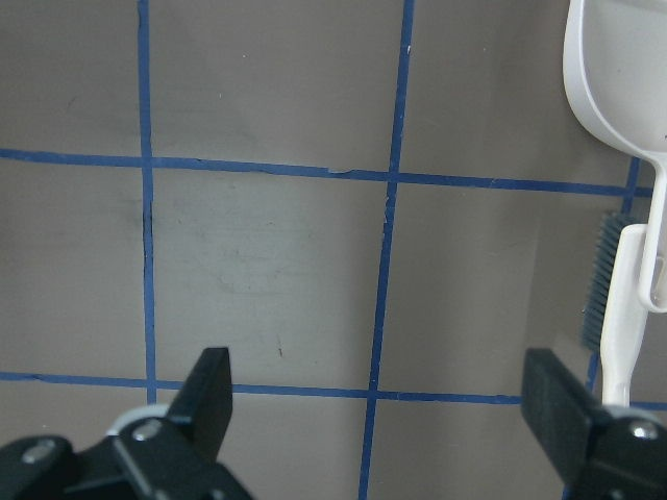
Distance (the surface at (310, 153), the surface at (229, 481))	40.8 cm
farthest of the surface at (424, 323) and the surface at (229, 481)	The surface at (424, 323)
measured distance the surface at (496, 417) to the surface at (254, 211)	33.4 cm
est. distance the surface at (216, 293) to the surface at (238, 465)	19.4 cm
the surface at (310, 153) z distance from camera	46.9 cm
